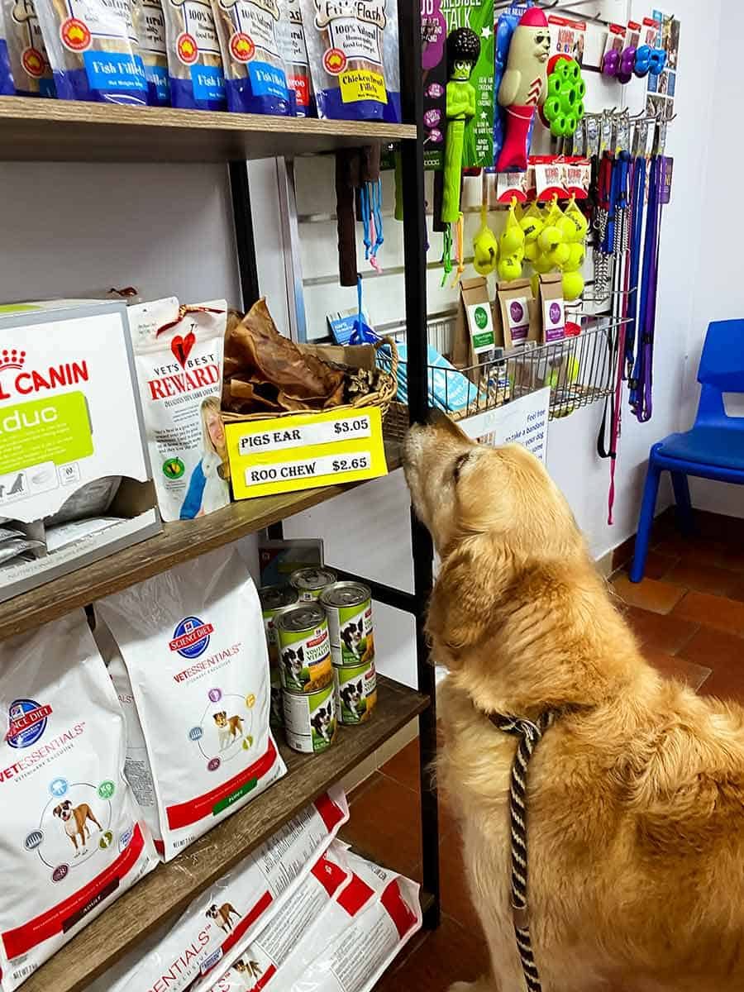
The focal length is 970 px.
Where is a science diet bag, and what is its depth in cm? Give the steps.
Pixel: (199, 689)
Edge pixels: (184, 564), (212, 825)
Apparent size = sqrt((212 - 184)^2 + (825 - 564)^2) = 262 px
Actual size: about 30.2 cm
Depth = focal length * actual size / apparent size = 970 * 30.2 / 262 = 111.8 cm
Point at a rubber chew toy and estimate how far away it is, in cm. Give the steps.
Pixel: (457, 115)
Edge pixels: (450, 222), (465, 28)
Apparent size = sqrt((465 - 450)^2 + (222 - 28)^2) = 195 px
Actual size: about 29.0 cm
Depth = focal length * actual size / apparent size = 970 * 29.0 / 195 = 144.3 cm
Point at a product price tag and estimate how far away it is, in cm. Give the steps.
Pixel: (304, 450)
Edge pixels: (231, 462), (382, 441)
Apparent size = sqrt((382 - 231)^2 + (462 - 441)^2) = 152 px
Actual size: about 17.5 cm
Depth = focal length * actual size / apparent size = 970 * 17.5 / 152 = 111.7 cm
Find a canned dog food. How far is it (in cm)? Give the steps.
Pixel: (303, 648)
Edge pixels: (301, 603), (307, 691)
Apparent size = sqrt((307 - 301)^2 + (691 - 603)^2) = 88 px
Actual size: about 11.5 cm
Depth = focal length * actual size / apparent size = 970 * 11.5 / 88 = 126.8 cm
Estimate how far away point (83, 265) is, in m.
1.202
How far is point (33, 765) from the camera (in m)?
0.969
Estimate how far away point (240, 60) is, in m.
0.959
